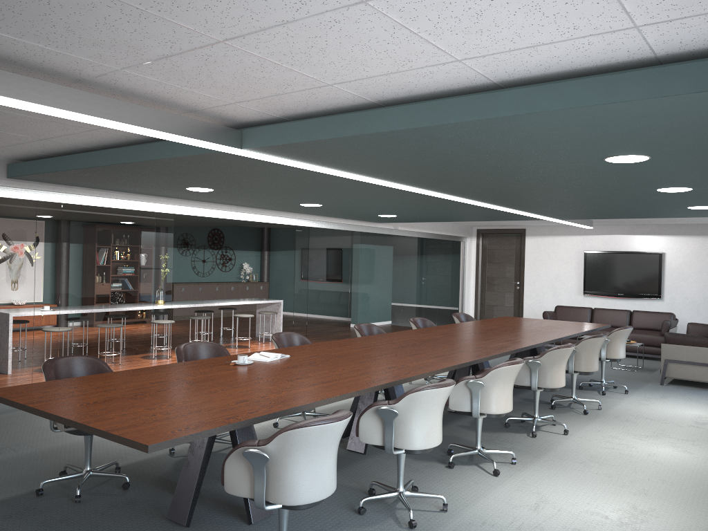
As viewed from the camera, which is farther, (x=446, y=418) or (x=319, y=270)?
(x=319, y=270)

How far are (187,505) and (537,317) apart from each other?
9730mm

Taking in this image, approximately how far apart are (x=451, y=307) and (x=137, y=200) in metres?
7.38

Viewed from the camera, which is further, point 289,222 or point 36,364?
point 289,222

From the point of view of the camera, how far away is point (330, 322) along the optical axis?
907cm

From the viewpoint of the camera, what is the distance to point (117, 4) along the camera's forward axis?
76.1 inches

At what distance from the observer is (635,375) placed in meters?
8.15

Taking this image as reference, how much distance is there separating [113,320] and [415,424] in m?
4.05

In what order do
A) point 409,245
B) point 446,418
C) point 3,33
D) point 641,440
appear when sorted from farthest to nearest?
point 409,245, point 446,418, point 641,440, point 3,33

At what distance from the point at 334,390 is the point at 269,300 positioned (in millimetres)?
7340

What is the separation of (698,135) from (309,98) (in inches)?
72.1

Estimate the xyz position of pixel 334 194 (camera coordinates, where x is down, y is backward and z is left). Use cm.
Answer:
(-67, -581, 18)

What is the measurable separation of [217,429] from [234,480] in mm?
247

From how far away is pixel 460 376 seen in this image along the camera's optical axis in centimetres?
586

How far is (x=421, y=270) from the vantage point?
1120 centimetres

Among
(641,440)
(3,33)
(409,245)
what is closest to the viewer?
(3,33)

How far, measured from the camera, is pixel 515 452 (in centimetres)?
462

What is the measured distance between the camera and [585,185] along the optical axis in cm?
469

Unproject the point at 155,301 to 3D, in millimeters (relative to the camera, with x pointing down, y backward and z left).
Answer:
(385, -6632, 2143)

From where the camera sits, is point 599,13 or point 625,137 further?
point 625,137

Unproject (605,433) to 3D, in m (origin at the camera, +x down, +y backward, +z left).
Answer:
(1.43, -5.23, -2.14)

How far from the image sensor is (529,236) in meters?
12.0

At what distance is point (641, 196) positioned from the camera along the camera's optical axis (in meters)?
5.29
